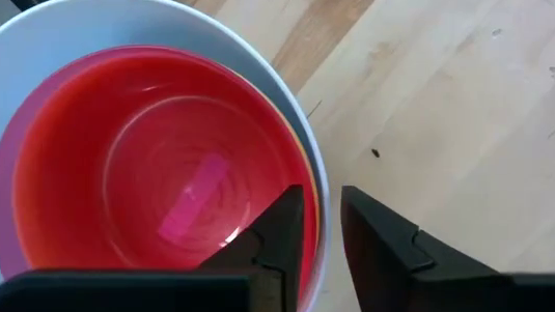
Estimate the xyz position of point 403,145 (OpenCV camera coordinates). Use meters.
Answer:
(0.063, -0.005, 0.165)

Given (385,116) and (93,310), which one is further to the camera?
(385,116)

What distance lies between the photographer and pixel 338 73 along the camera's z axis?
16.8cm

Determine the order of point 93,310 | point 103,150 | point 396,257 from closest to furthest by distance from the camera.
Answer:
point 93,310 → point 396,257 → point 103,150

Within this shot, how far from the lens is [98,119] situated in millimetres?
145

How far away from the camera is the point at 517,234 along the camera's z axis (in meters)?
0.157

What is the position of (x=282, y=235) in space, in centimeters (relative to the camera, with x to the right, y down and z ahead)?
(0.1, 1.7, 7.2)

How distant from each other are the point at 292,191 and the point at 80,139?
0.328 feet

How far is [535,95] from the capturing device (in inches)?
5.88

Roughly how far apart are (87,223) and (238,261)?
119 mm

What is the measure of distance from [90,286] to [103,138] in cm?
13.0

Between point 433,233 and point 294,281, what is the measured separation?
12.1 cm

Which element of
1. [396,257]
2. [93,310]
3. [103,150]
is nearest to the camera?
[93,310]

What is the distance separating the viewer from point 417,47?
15.8cm

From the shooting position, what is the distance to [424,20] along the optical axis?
15.7cm

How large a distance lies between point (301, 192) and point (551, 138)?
0.133 metres

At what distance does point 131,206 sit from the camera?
0.158m

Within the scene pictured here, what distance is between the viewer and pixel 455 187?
161 millimetres

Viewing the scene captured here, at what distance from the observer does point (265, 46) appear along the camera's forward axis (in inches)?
6.85

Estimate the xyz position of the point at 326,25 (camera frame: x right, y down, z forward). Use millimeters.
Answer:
(25, -66, 167)

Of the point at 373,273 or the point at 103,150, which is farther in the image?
the point at 103,150

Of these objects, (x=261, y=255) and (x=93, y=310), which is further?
(x=261, y=255)

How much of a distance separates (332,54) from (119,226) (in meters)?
0.131
